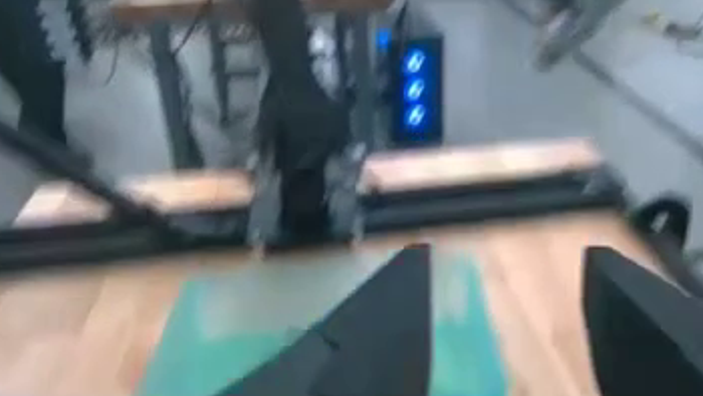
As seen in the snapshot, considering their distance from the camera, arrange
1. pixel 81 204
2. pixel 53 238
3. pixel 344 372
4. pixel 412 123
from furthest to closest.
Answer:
pixel 412 123, pixel 81 204, pixel 53 238, pixel 344 372

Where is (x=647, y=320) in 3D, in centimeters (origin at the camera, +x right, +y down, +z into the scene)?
(3.6, 1.5, 7.5)

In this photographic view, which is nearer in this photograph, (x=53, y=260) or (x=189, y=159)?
(x=53, y=260)

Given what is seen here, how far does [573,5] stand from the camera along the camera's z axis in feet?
1.049

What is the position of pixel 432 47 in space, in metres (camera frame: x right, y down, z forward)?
(0.356, -0.648, 2.735)

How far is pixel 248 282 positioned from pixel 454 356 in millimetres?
198

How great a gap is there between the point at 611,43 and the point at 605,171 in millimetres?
3709

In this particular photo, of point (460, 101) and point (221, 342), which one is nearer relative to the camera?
point (221, 342)

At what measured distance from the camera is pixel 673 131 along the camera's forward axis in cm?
286.3

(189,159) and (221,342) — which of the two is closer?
(221,342)

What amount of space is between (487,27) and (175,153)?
303.7cm

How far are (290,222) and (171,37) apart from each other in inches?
54.75

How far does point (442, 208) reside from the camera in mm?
758

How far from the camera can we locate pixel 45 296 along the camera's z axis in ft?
2.315

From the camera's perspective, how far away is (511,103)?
3.282 m

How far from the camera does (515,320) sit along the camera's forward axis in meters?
0.601

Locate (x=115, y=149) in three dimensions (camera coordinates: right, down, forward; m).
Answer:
(-0.925, -0.198, 2.755)

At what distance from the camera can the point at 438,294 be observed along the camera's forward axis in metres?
0.617

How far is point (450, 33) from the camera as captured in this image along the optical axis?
4490mm

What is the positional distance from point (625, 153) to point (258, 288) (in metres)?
2.464

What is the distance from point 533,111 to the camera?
10.443ft

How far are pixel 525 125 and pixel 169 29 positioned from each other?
1.735 m

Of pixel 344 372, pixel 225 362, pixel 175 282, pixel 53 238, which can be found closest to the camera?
pixel 344 372
